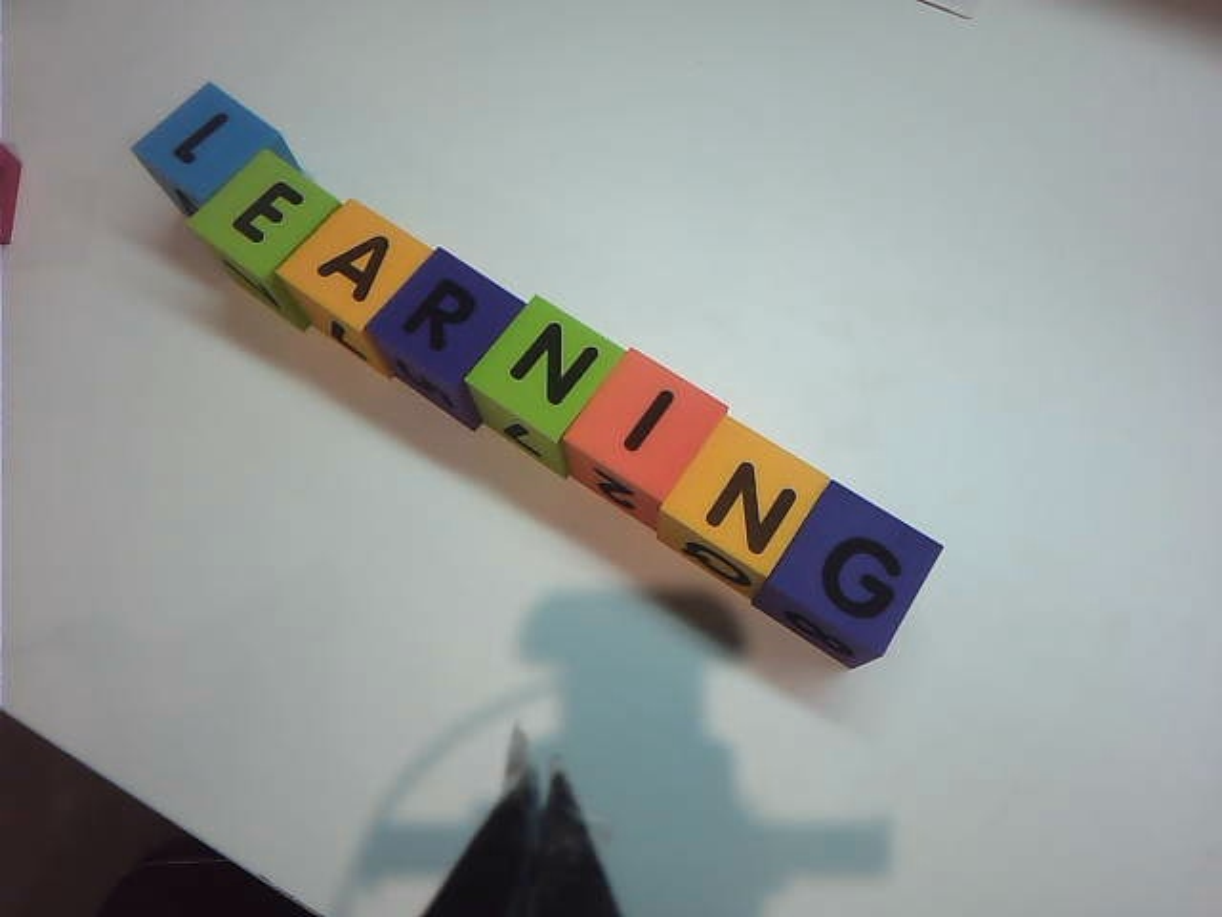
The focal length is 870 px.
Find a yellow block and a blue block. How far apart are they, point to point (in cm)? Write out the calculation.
Yellow block: at (745, 495), depth ≈ 34.9 cm
Blue block: at (210, 134), depth ≈ 41.0 cm
Offset across the image ≈ 29.4 cm
Depth offset = 41.0 - 34.9 = 6.1 cm
Distance = √(offset across the image² + depth offset²) = √(29.4² + 6.1²) = 30.0 cm
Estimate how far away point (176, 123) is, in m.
0.41
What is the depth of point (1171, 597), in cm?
38.3
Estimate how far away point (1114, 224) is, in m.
0.45
